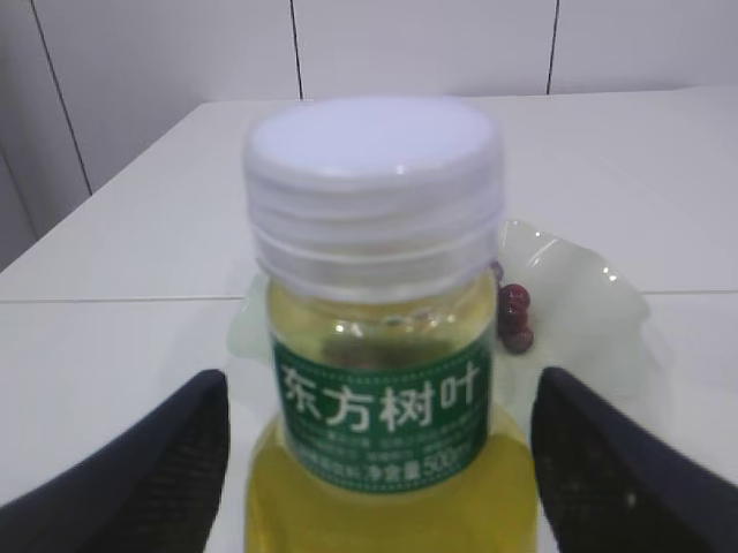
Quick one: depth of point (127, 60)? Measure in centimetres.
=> 91.4 cm
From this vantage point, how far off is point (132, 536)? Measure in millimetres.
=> 76 mm
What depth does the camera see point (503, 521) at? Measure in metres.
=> 0.099 m
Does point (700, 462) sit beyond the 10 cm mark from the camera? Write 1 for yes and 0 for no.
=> 1
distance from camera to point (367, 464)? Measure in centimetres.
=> 9.2 cm
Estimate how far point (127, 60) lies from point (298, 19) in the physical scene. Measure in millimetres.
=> 286 mm
